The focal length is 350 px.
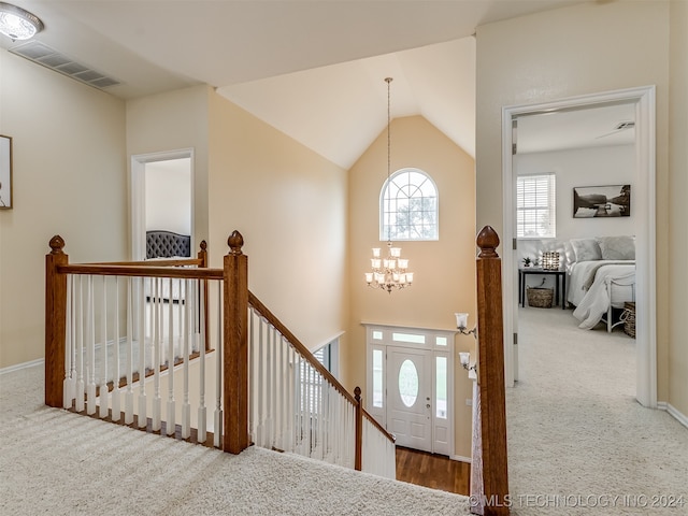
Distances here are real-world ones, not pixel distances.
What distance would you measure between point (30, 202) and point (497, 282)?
12.6ft

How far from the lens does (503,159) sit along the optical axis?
8.09 feet

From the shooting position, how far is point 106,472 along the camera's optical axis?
165 centimetres

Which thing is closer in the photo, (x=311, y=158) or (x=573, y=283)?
(x=573, y=283)

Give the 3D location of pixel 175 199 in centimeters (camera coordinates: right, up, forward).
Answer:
(-292, 102, 606)

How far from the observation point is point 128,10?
7.75 feet

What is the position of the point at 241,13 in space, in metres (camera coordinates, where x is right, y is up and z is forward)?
(-0.71, 1.69, 2.41)

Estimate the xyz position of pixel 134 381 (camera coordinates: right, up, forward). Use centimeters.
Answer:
(-161, -95, 269)

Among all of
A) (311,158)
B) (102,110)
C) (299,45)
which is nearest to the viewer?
(299,45)

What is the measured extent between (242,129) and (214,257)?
152 cm

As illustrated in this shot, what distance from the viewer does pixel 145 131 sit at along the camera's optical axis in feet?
12.4

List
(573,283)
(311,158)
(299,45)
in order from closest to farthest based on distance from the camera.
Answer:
(299,45), (573,283), (311,158)

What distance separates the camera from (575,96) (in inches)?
91.1

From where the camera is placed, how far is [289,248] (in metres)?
5.03

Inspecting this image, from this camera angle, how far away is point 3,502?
1438mm

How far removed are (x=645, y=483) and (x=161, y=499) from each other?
6.70 ft

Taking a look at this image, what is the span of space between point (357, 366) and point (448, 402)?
183cm

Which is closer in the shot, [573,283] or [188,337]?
[188,337]

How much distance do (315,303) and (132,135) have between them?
11.2 feet

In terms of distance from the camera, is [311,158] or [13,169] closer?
[13,169]

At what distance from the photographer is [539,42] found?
239 centimetres

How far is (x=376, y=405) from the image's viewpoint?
22.5ft

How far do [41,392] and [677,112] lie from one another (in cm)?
459
